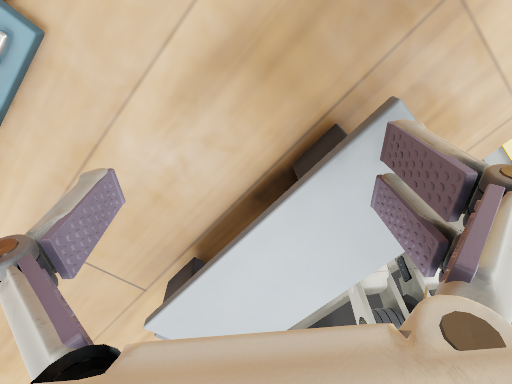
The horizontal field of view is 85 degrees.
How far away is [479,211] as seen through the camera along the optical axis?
0.212ft

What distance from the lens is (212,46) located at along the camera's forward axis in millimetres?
191

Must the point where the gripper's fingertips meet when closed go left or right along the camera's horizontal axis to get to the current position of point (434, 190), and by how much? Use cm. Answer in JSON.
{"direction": "right", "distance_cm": 6.3}

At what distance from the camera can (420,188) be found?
3.91 inches

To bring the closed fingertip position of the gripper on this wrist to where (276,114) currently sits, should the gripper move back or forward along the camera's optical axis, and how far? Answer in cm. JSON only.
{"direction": "forward", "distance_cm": 8.8}

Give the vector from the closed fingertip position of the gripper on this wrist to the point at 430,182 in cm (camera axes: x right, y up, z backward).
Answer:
(6.2, -0.4, 3.5)

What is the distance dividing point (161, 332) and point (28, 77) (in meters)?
0.217

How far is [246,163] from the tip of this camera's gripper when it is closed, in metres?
0.110

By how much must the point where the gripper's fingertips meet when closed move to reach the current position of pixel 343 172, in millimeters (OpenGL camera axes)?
(55, 4, -34)

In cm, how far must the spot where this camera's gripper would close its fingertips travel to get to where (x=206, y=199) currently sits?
13.3

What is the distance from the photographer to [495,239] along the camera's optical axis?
0.057 meters

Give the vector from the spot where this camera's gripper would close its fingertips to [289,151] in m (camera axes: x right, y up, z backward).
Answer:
(0.031, 0.027, -0.105)

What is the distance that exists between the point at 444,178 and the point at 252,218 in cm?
19.6

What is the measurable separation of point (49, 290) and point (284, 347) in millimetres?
61

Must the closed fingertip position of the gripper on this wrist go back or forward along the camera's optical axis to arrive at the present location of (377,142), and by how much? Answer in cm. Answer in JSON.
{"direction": "forward", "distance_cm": 2.5}

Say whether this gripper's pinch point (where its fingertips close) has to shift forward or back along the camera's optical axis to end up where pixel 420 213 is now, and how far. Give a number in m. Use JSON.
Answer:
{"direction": "back", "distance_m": 0.025}

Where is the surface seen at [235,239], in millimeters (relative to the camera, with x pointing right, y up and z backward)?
(-14, -33, -194)

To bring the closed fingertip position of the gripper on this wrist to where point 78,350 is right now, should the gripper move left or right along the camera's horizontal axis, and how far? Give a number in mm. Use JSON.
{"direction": "left", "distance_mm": 29}

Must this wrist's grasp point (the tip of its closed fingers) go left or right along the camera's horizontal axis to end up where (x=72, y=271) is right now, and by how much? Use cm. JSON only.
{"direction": "left", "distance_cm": 5.9}

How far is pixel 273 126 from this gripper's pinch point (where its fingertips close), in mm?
105
